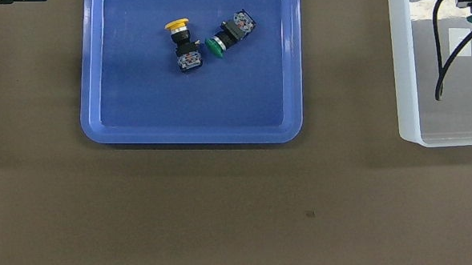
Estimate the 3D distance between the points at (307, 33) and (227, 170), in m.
0.252
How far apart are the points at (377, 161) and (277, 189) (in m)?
0.162
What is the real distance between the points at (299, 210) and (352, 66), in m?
0.244
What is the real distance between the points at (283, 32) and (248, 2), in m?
0.076
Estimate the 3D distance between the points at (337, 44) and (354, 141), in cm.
15.7
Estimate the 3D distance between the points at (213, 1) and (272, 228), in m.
0.370
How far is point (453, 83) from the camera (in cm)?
87.8
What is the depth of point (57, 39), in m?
0.883
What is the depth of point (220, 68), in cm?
87.8
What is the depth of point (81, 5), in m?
0.880
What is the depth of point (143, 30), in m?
0.886
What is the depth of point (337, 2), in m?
0.895
